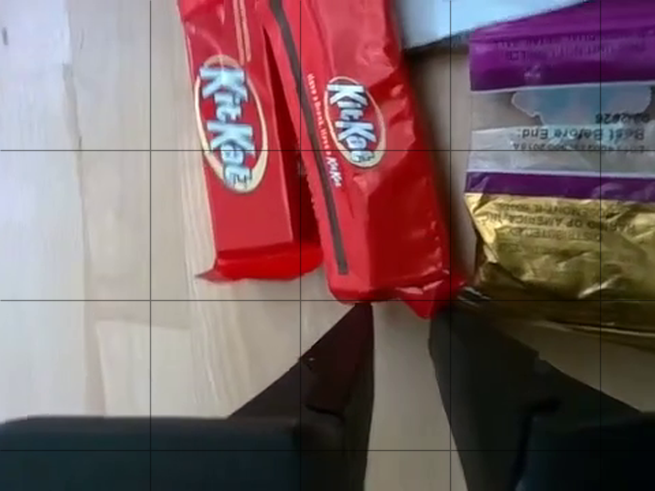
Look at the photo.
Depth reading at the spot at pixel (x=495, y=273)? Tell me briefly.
That's 90 mm.
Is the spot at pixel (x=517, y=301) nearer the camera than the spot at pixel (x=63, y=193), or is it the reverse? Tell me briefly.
The spot at pixel (x=517, y=301), by the look of it.
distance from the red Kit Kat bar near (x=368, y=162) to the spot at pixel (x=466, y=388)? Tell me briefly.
Around 51 mm.
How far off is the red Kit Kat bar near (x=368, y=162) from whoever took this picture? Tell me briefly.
It's roughly 98 mm from the lens.
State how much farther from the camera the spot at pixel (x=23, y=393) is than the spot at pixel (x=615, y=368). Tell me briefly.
Roughly 111 mm farther from the camera.
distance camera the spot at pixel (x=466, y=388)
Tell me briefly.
Roughly 78 mm from the viewpoint.
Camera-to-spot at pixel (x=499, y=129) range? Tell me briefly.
87 mm, roughly.
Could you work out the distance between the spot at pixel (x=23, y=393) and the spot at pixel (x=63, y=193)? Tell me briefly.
~94 mm
